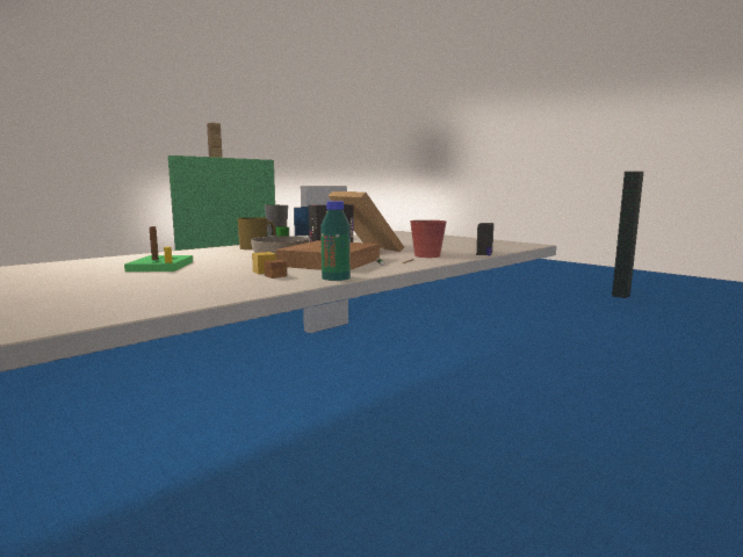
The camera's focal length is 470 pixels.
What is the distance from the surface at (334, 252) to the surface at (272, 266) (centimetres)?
12 cm.

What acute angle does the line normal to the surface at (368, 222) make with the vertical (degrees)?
51 deg.

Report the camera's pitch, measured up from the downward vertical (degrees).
79 deg.

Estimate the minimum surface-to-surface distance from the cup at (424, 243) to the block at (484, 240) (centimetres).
8 cm.

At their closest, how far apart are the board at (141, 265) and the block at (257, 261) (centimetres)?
15 cm.

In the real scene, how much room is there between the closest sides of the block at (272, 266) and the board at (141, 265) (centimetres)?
19 cm.

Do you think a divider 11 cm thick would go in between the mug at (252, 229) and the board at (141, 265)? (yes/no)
Yes.

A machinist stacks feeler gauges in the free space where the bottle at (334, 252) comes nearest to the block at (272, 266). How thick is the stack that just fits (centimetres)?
7 cm.

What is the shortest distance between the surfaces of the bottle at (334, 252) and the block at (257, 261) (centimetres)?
10 cm.

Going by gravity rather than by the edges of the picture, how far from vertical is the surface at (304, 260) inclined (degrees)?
0 deg.

